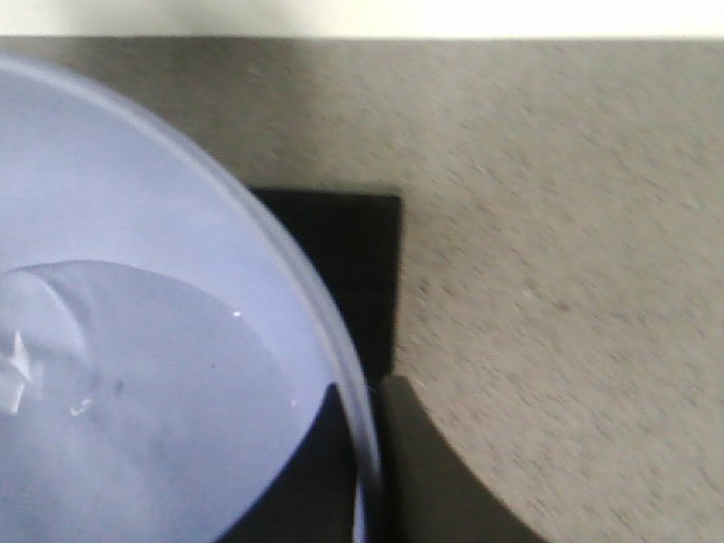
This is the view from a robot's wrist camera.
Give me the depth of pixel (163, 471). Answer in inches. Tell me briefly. 6.1 inches or so.
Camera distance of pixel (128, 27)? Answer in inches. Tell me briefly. Roughly 16.6 inches.
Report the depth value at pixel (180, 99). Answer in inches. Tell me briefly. About 16.2 inches from the camera.
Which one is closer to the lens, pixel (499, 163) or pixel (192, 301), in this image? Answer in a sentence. Pixel (192, 301) is closest.
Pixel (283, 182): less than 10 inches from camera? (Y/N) N
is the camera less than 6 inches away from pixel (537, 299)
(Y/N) N
